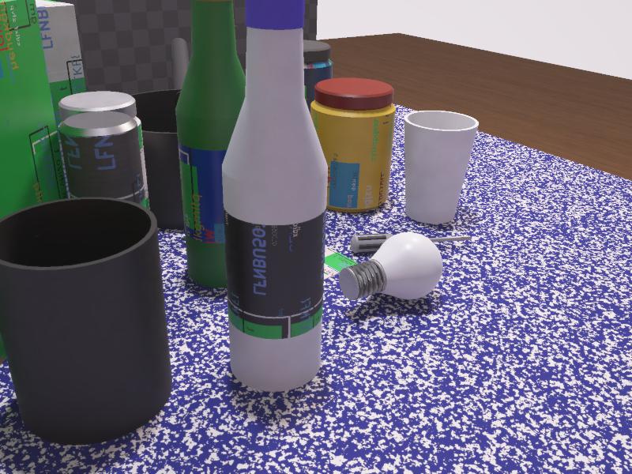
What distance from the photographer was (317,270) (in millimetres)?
360

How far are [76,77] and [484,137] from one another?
55.3cm

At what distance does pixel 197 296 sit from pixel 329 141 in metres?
0.212

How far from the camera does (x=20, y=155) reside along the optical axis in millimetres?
396

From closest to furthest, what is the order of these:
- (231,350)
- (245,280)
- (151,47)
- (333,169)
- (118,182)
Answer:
(245,280) < (231,350) < (118,182) < (333,169) < (151,47)

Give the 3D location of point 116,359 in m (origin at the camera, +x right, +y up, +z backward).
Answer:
(-0.105, -0.065, -0.324)

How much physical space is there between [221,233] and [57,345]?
0.181 m

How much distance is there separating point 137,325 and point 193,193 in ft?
0.509

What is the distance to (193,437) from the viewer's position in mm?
347

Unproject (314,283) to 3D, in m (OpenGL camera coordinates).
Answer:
(-0.001, -0.027, -0.361)

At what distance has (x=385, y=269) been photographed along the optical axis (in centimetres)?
45.2

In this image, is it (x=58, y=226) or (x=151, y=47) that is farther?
(x=151, y=47)

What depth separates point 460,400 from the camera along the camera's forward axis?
38.0 cm

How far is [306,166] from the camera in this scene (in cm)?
32.6

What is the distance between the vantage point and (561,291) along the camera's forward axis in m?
0.500

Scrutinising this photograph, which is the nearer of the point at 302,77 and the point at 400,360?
the point at 302,77

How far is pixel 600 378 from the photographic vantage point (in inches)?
15.85
